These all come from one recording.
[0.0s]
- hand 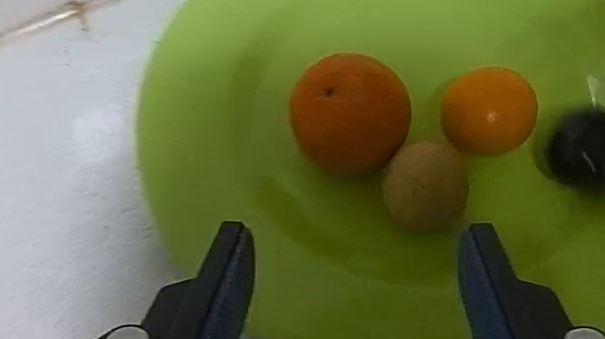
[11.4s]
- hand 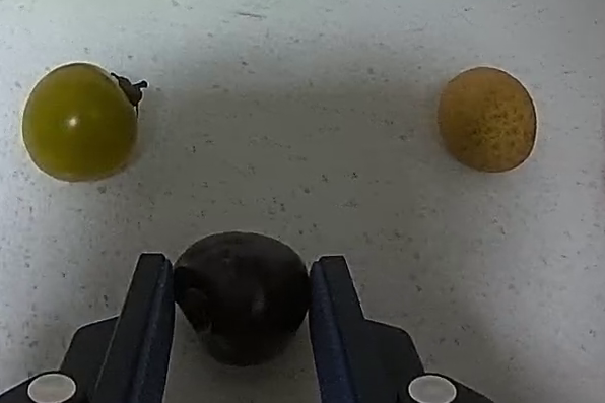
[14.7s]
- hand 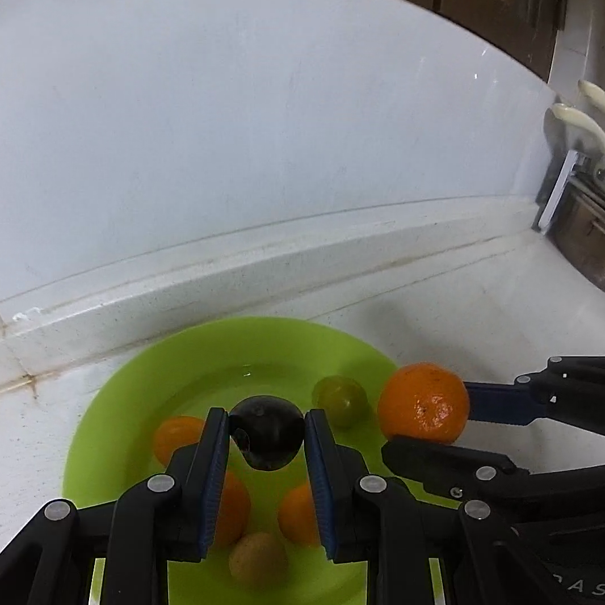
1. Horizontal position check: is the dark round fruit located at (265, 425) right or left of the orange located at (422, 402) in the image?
left
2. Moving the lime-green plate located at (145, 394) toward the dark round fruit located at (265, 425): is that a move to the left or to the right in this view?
right
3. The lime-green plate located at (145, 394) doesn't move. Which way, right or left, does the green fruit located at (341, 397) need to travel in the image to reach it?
left
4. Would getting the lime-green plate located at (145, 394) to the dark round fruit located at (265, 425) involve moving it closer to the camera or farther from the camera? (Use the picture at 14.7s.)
closer
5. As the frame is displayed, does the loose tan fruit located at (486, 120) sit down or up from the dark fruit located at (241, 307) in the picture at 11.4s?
up
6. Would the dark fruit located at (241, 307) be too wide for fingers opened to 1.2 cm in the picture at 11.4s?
yes
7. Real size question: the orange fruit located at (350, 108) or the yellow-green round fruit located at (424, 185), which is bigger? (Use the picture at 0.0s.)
orange fruit
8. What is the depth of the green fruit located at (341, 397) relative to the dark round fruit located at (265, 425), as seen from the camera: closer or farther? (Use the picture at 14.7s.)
farther
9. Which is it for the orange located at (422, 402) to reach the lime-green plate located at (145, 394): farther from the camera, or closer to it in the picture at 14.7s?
farther
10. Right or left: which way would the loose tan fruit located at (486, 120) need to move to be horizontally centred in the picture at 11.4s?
left
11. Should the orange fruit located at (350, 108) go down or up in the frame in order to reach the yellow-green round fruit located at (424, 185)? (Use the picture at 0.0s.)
down
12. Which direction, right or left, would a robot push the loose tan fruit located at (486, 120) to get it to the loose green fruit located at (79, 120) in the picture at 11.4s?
left
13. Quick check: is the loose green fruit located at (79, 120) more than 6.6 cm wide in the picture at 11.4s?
no
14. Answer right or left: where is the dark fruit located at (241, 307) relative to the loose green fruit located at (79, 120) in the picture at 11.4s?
right
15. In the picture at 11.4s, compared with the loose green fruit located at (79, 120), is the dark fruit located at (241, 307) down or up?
down
